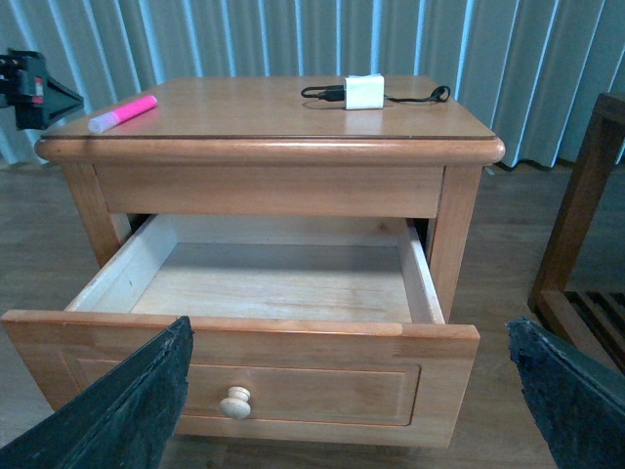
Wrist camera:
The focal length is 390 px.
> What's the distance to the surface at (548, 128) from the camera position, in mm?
About 1456 mm
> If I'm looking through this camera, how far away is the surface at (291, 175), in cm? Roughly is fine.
About 40 cm
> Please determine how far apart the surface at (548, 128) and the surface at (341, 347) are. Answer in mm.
About 1537 mm
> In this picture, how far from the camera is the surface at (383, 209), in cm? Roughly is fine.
About 42 cm
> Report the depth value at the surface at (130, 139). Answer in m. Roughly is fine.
About 0.40 m
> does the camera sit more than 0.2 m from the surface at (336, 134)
Yes
